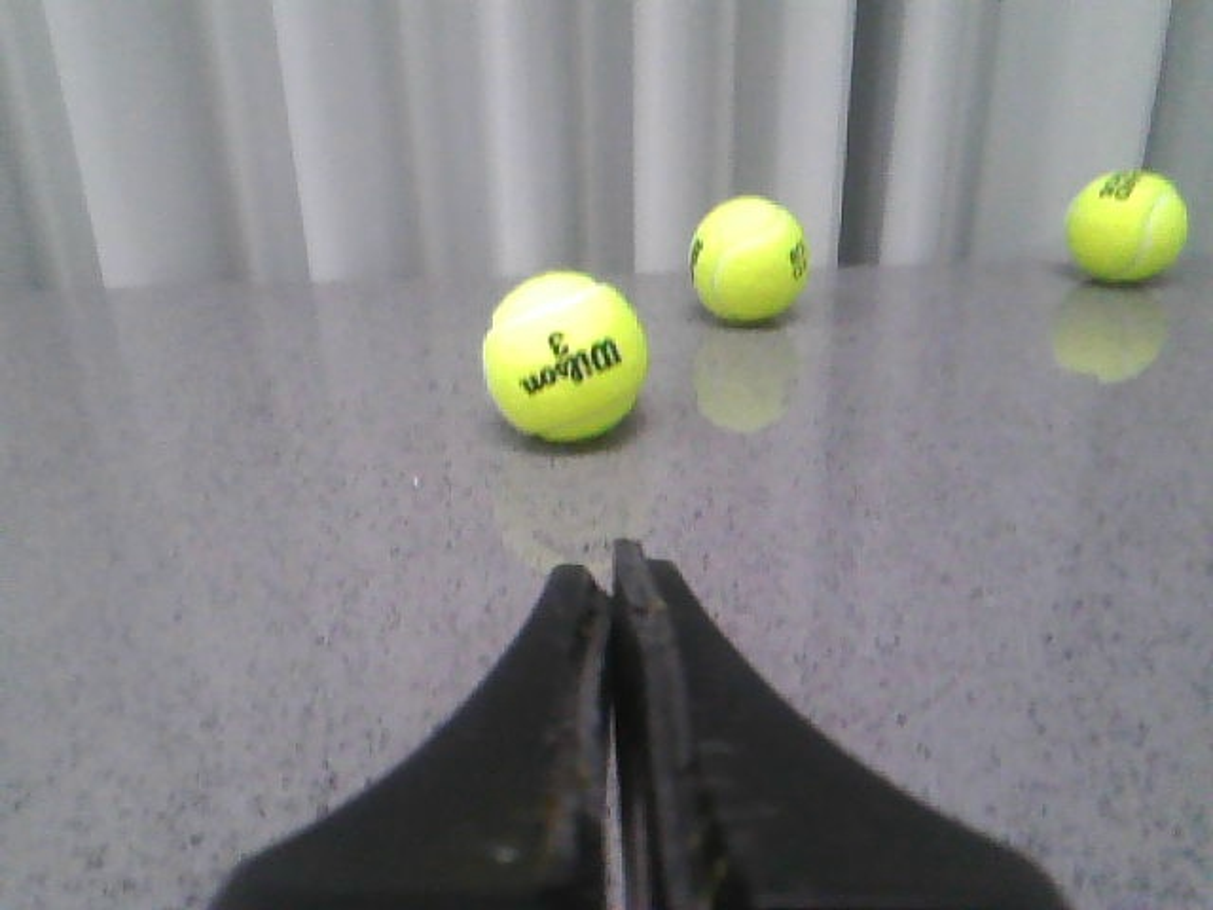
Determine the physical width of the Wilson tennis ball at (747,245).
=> 2.6 inches
